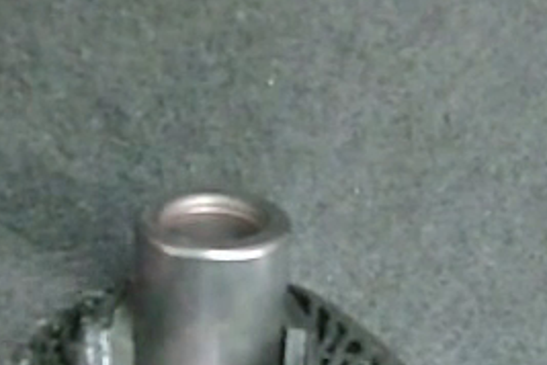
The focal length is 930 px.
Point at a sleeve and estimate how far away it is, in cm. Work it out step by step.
Position in the image: (212, 363)
Edges: (135, 345), (282, 356)
Size in pixels = √((282 − 135)² + (356 − 345)²) = 147 px
Real size ≈ 1.9 cm
Depth = focal length × real size ÷ size in pixels = 930 × 1.9 ÷ 147 = 12.0 cm
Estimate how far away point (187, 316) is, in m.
0.115
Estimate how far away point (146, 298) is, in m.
0.119
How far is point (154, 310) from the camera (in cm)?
11.8
